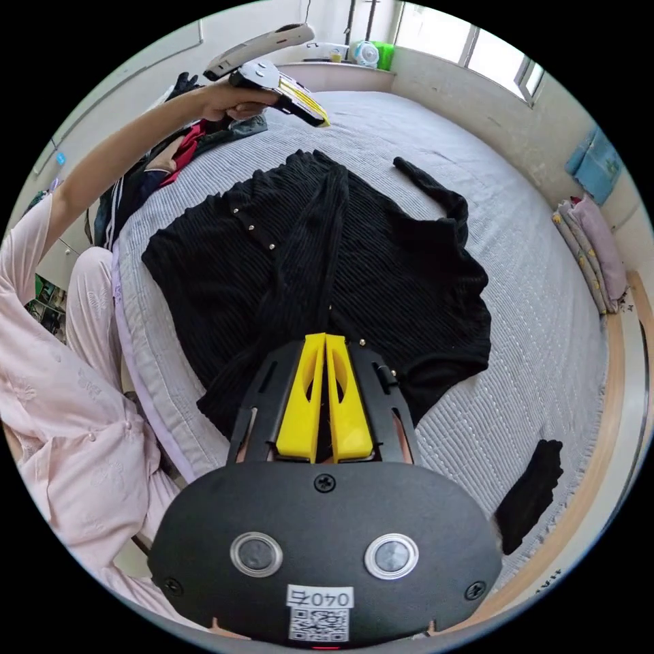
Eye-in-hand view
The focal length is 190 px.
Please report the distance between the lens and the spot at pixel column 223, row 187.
The spot at pixel column 223, row 187 sits about 10.1 inches away.

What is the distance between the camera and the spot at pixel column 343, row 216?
It's about 9.2 inches away.

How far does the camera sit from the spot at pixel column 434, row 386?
About 7.7 inches from the camera.

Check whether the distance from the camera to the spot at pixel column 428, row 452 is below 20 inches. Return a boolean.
true

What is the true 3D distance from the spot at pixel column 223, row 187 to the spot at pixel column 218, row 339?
I get 11.4 inches.

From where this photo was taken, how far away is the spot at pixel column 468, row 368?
Its depth is about 7.8 inches.

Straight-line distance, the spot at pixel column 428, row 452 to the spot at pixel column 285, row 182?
roughly 16.6 inches

